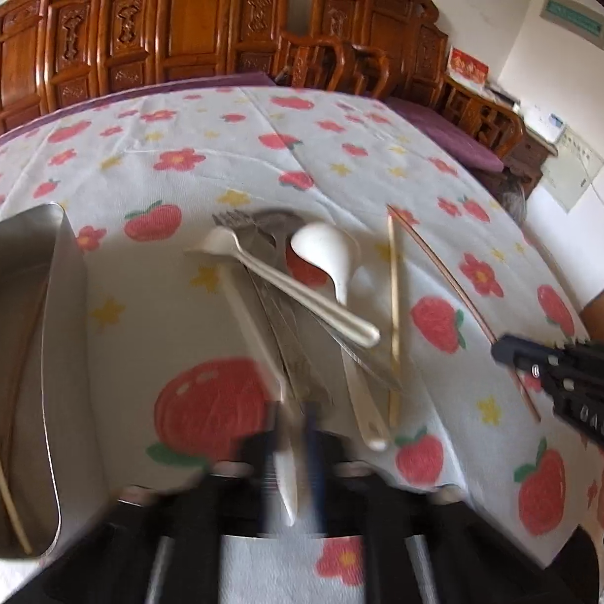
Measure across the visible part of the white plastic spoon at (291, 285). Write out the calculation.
Actual size: about 13.0 cm
Edge pixels: (205, 236), (380, 335)
Size in pixels = sqrt((380 - 205)^2 + (335 - 236)^2) = 201 px
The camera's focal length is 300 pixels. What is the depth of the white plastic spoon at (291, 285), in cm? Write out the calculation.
Distance from the camera = focal length * actual size / size in pixels = 300 * 13.0 / 201 = 19.4 cm
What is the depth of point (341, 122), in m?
0.39
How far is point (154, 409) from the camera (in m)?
0.15
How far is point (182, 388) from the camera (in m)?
0.16
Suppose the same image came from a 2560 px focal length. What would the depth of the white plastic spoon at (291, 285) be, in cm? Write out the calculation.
Distance from the camera = focal length * actual size / size in pixels = 2560 * 13.0 / 201 = 165.6 cm
